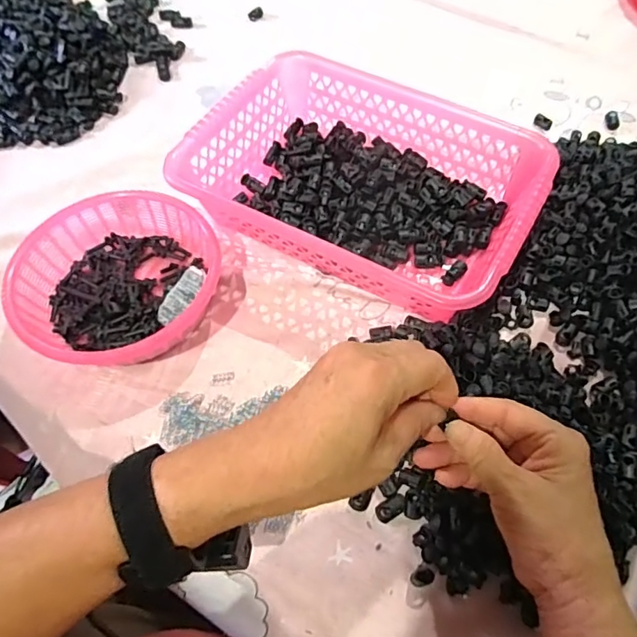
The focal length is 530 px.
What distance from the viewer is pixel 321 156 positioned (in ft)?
1.794

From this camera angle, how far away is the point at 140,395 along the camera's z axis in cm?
44.5

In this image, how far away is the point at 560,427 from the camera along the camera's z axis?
0.997 ft

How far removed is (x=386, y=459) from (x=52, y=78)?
23.72 inches

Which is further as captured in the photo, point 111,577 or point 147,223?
point 147,223

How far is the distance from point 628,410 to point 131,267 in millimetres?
444

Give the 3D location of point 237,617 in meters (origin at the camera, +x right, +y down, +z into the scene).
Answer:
(-0.055, 0.207, 0.364)

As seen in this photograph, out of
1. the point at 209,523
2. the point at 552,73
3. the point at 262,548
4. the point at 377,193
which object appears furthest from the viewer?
the point at 552,73

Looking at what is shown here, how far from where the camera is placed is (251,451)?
262mm

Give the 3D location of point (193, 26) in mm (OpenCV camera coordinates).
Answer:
(-161, -382, 717)

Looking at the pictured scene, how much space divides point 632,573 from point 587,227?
0.291m

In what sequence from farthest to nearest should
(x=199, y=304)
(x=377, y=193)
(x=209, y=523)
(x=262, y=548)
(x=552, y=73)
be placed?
(x=552, y=73), (x=377, y=193), (x=199, y=304), (x=262, y=548), (x=209, y=523)

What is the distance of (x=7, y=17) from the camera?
2.223 feet

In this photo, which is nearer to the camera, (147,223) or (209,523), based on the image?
(209,523)

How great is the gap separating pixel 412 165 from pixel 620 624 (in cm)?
42.3

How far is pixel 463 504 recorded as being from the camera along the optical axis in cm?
36.6

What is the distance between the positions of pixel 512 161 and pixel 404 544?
0.360 metres

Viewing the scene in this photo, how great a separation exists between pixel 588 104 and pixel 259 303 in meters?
0.455

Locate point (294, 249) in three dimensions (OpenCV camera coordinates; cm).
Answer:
(-2.0, -6.1, 47.3)

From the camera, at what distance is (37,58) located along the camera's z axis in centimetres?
64.6

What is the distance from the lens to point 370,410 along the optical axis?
0.854 feet

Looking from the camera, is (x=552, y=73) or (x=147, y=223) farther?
(x=552, y=73)

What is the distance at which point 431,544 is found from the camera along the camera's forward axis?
360 mm
